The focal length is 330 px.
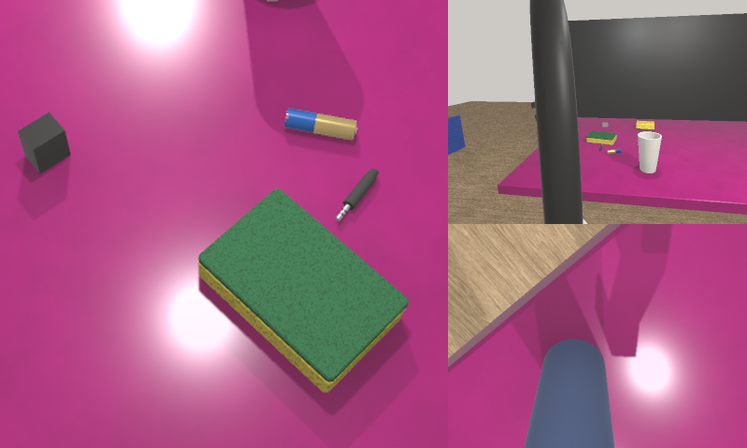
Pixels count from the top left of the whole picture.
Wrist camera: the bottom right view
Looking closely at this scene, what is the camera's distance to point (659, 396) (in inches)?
6.71

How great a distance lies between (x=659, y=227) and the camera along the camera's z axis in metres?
0.134

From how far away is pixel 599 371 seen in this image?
0.459ft

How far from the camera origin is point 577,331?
0.153 metres
